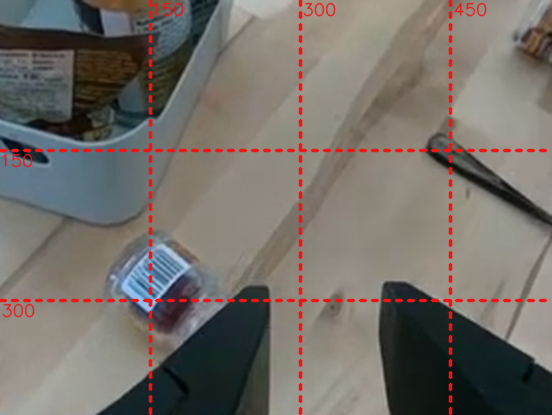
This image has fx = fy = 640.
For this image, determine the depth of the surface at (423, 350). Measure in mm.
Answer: 84
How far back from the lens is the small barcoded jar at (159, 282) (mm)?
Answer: 278
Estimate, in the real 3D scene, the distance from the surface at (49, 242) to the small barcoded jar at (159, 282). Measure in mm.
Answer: 82
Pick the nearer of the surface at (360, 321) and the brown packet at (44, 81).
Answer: brown packet at (44, 81)
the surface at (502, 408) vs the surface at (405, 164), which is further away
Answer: surface at (405, 164)
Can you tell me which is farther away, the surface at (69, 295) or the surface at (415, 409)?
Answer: surface at (69, 295)
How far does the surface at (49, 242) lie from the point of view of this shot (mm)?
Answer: 325
